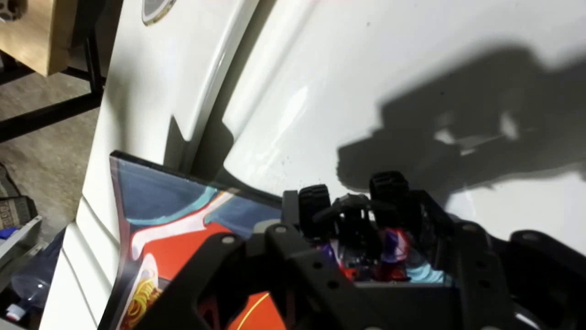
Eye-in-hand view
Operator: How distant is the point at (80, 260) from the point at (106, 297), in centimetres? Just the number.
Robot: 6.1
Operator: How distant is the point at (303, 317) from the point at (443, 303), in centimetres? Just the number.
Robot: 3.7
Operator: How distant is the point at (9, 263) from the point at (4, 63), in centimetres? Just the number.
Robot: 136.7
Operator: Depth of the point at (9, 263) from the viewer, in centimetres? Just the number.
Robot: 183.8
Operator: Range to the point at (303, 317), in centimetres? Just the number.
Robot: 9.0
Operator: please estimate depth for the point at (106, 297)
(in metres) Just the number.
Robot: 0.396
